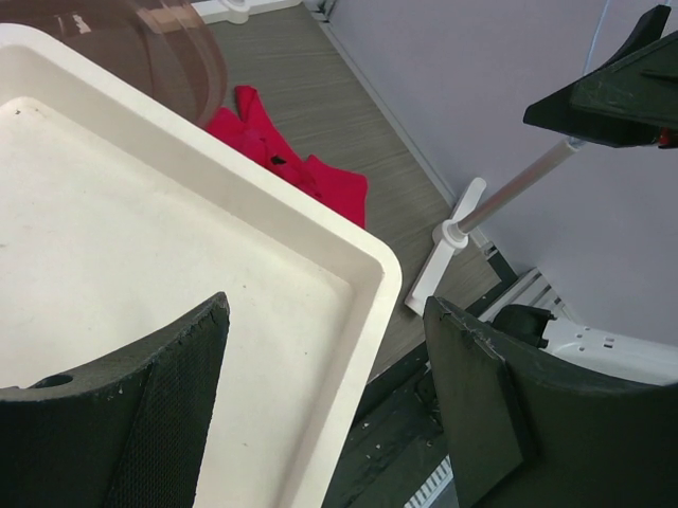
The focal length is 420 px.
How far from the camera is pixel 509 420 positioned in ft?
0.270

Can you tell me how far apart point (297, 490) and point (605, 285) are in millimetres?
728

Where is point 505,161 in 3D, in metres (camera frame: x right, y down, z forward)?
(0.314, -0.180, 0.784)

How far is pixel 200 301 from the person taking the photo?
0.239 m

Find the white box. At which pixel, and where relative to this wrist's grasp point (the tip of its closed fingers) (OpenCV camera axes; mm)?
(323, 402), offset (-6, 64, 83)

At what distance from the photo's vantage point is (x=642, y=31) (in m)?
0.306

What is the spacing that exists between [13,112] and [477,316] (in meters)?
0.641

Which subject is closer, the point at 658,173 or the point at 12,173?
the point at 12,173

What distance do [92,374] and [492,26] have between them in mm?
821

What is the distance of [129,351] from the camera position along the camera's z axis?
0.311 feet

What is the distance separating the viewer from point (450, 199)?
2.701ft

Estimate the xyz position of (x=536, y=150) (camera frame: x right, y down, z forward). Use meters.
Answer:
(0.350, -0.188, 0.736)

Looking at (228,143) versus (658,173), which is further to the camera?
(658,173)

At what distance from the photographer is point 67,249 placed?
218mm

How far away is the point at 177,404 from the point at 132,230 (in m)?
0.168

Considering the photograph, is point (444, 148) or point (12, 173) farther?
point (444, 148)

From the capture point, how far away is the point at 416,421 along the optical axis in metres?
0.538

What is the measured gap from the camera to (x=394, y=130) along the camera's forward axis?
0.806 meters
